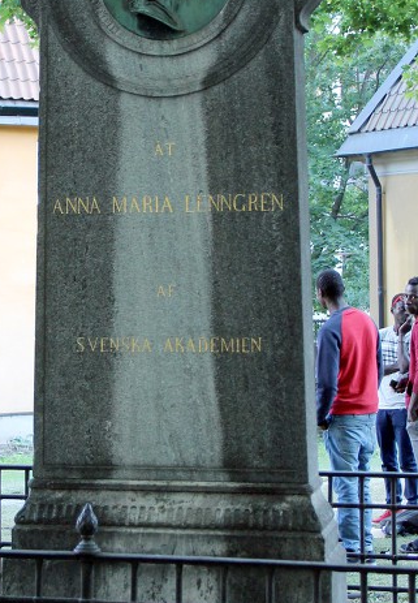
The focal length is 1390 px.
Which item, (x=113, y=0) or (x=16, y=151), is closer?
(x=113, y=0)

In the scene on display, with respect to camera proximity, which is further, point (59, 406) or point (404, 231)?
point (404, 231)

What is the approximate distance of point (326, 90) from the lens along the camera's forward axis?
38107 mm

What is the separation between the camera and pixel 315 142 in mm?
37350

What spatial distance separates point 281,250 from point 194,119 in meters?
0.65

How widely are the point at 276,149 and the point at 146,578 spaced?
1.77 meters

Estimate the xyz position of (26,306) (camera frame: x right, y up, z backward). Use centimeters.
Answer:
(-327, -9, -2489)

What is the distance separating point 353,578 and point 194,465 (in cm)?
291

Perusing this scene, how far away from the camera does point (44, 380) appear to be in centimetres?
573

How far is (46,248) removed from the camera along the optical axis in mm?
5752

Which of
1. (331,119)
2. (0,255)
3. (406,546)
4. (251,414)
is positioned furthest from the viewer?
(331,119)

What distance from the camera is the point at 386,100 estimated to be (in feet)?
92.0

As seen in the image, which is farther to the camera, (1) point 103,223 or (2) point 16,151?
(2) point 16,151

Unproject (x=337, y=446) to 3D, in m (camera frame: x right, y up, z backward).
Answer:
(0.92, -1.04, -10.05)

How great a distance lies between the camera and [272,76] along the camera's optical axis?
559cm

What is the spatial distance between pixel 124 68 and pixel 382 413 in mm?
6818

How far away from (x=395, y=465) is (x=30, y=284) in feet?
44.3

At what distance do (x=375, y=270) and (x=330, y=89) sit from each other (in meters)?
11.5

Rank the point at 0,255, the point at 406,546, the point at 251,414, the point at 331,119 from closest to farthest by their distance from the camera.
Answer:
the point at 251,414
the point at 406,546
the point at 0,255
the point at 331,119

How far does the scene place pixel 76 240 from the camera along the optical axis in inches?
225

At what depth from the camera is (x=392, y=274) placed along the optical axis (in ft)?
90.8

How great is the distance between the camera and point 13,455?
69.1 ft

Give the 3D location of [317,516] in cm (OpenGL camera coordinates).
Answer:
(41, -82, -537)
